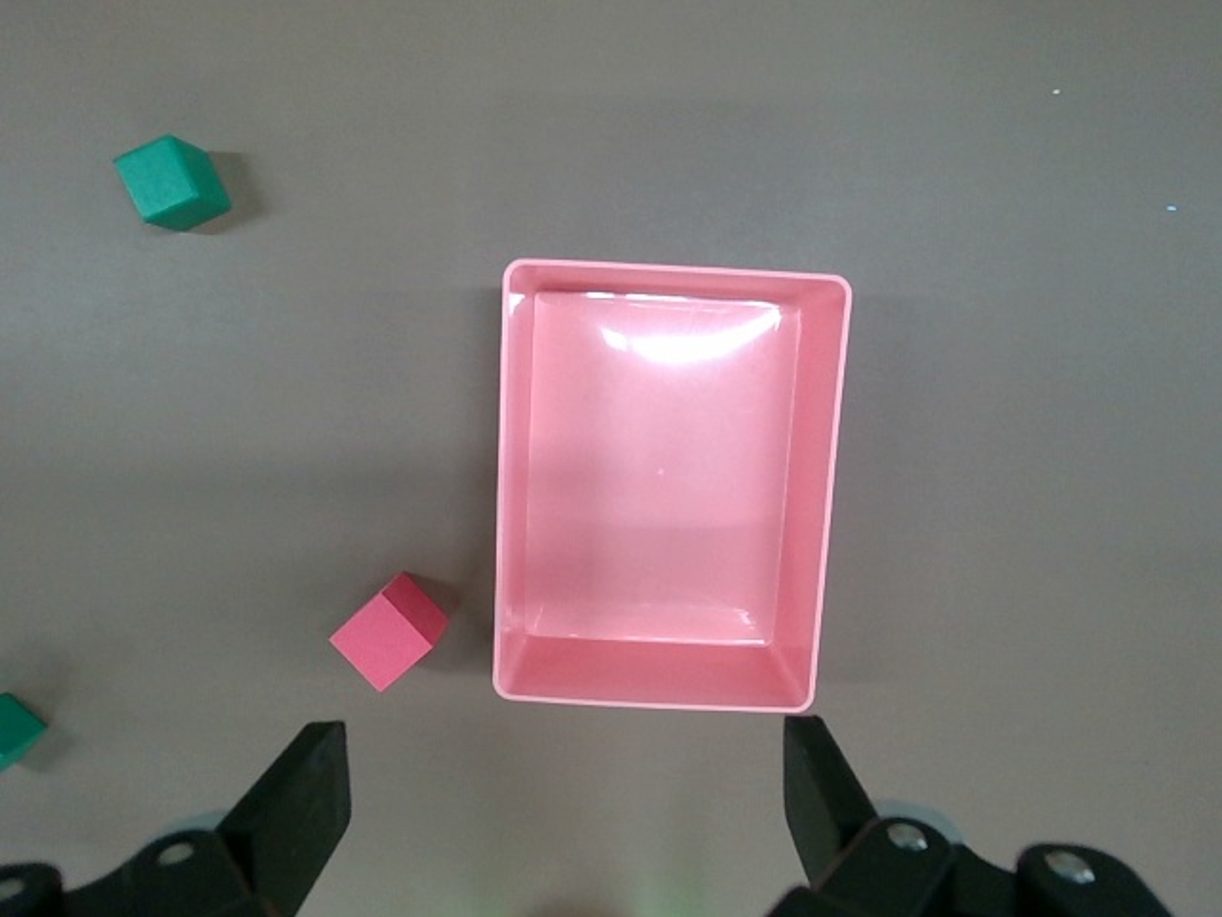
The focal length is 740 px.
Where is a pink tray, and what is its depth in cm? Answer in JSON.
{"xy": [673, 392], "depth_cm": 61.2}
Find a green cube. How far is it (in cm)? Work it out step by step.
Position in the image: (172, 180)
Opposite edges: (133, 203), (210, 165)
Size in the image = √((210 - 133)² + (203 - 165)²) = 86 px
Actual size ≈ 6.4 cm
Distance from the camera = focal length × actual size / size in the image = 740 × 6.4 / 86 = 55.1 cm
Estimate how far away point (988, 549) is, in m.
0.631
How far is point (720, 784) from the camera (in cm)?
66.6
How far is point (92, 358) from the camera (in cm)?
61.3
